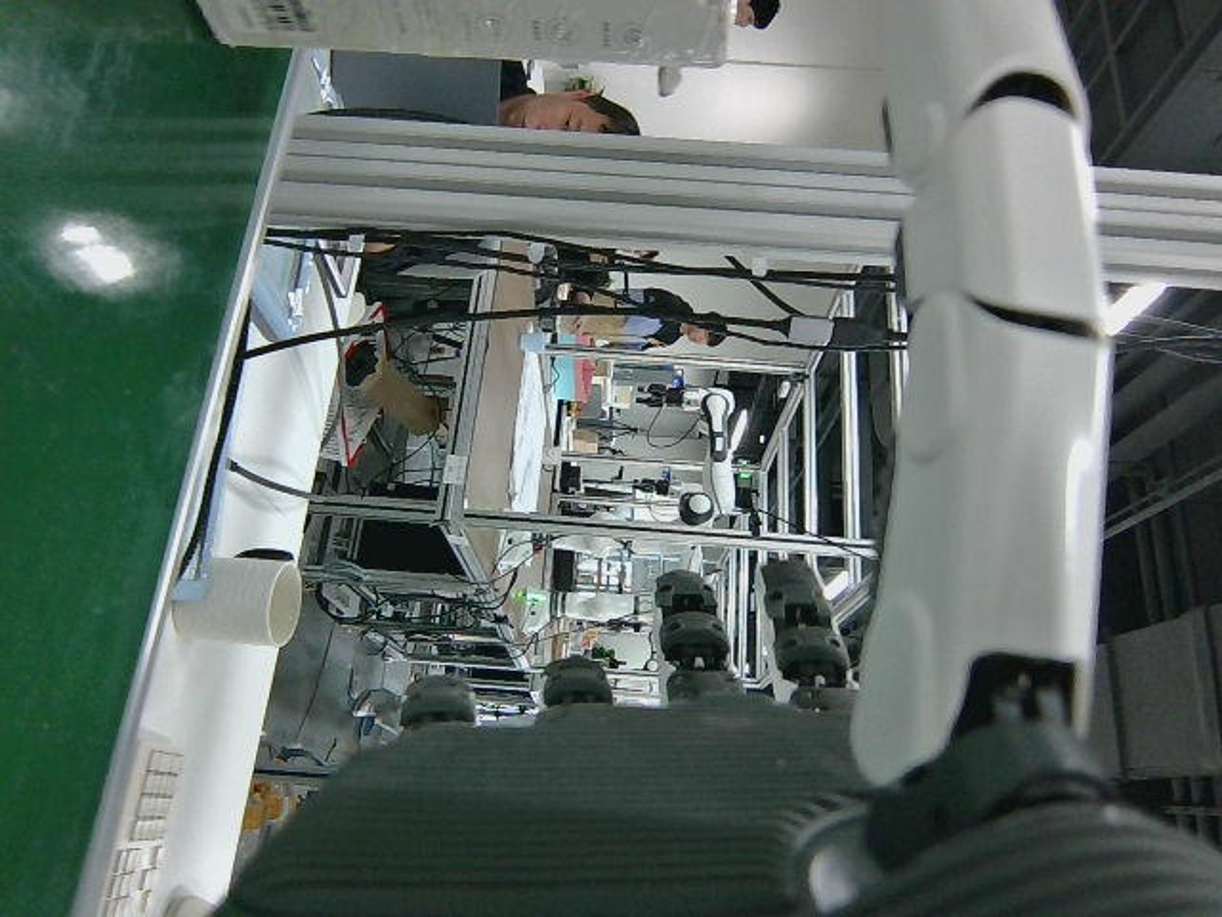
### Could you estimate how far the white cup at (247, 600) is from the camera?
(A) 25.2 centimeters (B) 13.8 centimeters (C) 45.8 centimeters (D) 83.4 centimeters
(D) 83.4 centimeters

